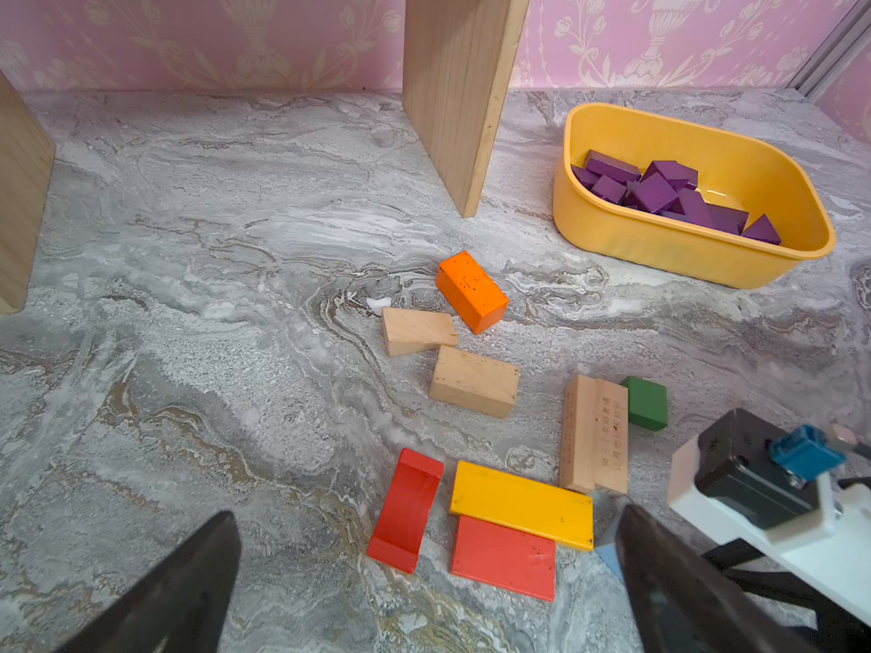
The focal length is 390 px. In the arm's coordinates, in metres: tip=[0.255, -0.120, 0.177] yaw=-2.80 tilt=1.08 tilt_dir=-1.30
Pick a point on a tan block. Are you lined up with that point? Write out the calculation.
Tan block: at (474, 383)
Going straight down, the gripper lands at: (398, 563)
Error right in the picture ≈ 0.048 m
Error up in the picture ≈ 0.101 m
Picture right, in the arm's axes = (cos(yaw), sin(yaw)) = (cos(-2.80), sin(-2.80)) = (-0.942, -0.335)
Picture up, in the arm's axes = (-sin(yaw), cos(yaw)) = (0.335, -0.942)
Move = error right × picture right + error up × picture up = 0.048 × (-0.942, -0.335) + 0.101 × (0.335, -0.942) = (-0.011, -0.111) m
Goal = tip + move = (0.255, -0.120) + (-0.011, -0.111) = (0.244, -0.231) m
Length of the move = √((-0.011)² + (-0.111)²) = 0.112 m
Lined up (within 0.02 m)? 0.112 ≥ 0.02, so no
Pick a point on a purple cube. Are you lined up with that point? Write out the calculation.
Purple cube: at (603, 164)
Going straight down, the gripper lands at: (398, 563)
Error right in the picture ≈ 0.215 m
Error up in the picture ≈ 0.356 m
Picture right, in the arm's axes = (cos(yaw), sin(yaw)) = (cos(-2.80), sin(-2.80)) = (-0.942, -0.335)
Picture up, in the arm's axes = (-sin(yaw), cos(yaw)) = (0.335, -0.942)
Move = error right × picture right + error up × picture up = 0.215 × (-0.942, -0.335) + 0.356 × (0.335, -0.942) = (-0.083, -0.407) m
Goal = tip + move = (0.255, -0.120) + (-0.083, -0.407) = (0.172, -0.527) m
Length of the move = √((-0.083)² + (-0.407)²) = 0.415 m
Lined up (within 0.02 m)? 0.415 ≥ 0.02, so no
